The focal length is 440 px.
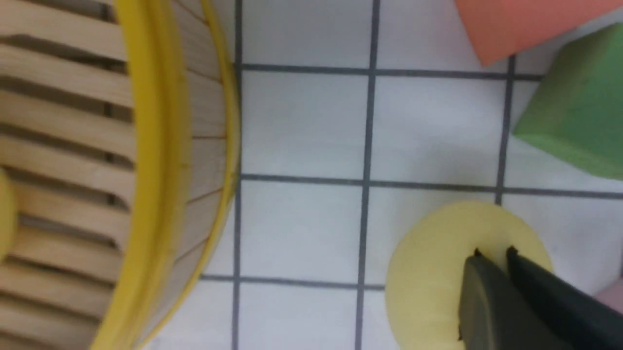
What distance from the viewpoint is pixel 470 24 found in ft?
0.490

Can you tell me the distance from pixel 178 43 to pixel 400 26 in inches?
3.59

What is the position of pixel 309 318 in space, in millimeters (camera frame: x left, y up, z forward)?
(4, -54, 176)

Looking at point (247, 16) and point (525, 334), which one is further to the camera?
point (247, 16)

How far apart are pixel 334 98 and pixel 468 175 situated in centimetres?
5.8

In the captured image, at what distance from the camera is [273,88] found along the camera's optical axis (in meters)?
0.166

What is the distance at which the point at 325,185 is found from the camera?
0.170 m

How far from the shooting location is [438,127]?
164mm

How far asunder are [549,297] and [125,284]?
8.5cm

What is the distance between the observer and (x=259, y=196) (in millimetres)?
172

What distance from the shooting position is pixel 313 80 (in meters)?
0.164

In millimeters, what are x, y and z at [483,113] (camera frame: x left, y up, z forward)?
(-60, 26, 162)

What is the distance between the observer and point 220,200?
5.99 inches

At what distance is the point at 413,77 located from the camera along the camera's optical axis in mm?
162

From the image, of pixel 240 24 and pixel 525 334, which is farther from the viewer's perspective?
pixel 240 24

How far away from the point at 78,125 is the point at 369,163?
0.099m

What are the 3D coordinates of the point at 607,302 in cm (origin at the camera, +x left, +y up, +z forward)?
(-10.4, -4.3, 16.0)

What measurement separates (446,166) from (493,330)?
0.091 m

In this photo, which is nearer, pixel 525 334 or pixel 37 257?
pixel 525 334

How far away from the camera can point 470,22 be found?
148 millimetres

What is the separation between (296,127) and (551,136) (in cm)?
8.6
